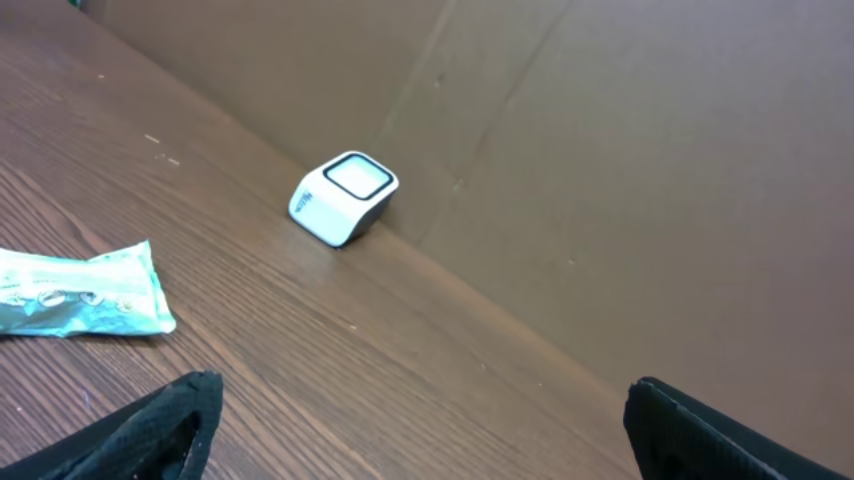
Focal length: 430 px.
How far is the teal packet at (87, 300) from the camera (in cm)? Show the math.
True size ≈ 4.9 cm
Edges: (87, 258), (88, 333)
Size in the image = √((88 − 87)² + (333 − 258)²) = 75 px
Distance = focal length × true size / size in the image = 430 × 4.9 / 75 = 28.1 cm
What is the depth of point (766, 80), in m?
0.49
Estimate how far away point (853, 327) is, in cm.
51.4
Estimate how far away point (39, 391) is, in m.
0.24
